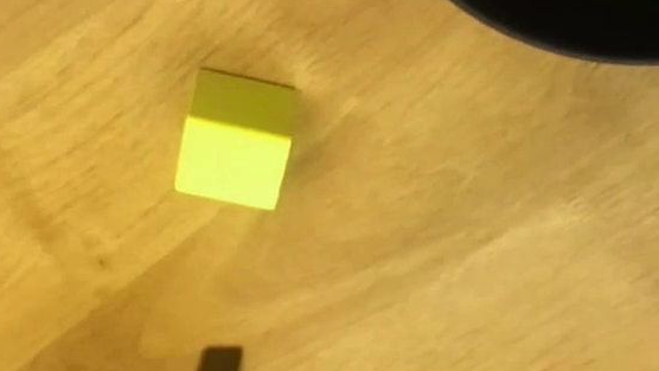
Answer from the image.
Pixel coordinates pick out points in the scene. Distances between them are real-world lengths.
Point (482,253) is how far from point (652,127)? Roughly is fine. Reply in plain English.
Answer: Point (652,127) and point (482,253) are 8 centimeters apart.
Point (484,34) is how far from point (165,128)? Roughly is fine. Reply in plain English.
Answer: Point (165,128) and point (484,34) are 11 centimeters apart.
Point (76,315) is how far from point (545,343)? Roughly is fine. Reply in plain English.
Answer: Point (545,343) and point (76,315) are 20 centimeters apart.
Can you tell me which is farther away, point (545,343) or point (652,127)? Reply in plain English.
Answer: Checking point (545,343) against point (652,127), the farther from the camera turns out to be point (545,343).
